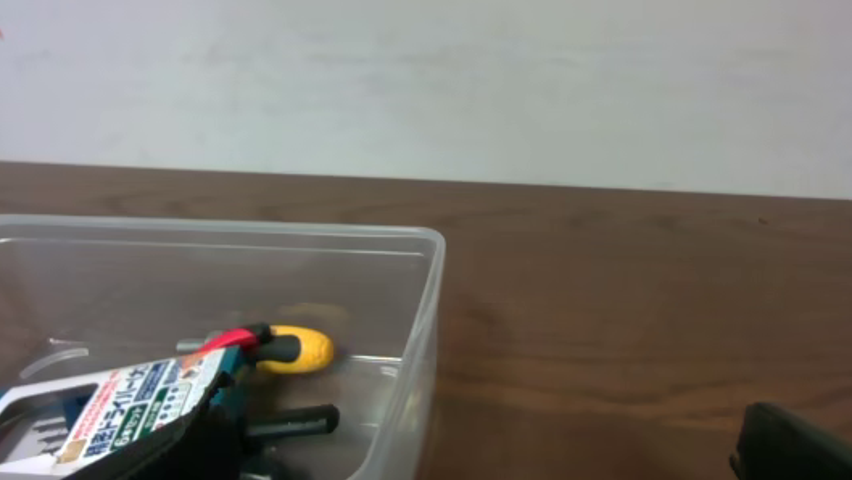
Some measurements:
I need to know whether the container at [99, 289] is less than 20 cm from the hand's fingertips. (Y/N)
N.
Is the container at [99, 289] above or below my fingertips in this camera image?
Above.
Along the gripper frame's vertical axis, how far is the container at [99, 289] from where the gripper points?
Down 9.5 cm.
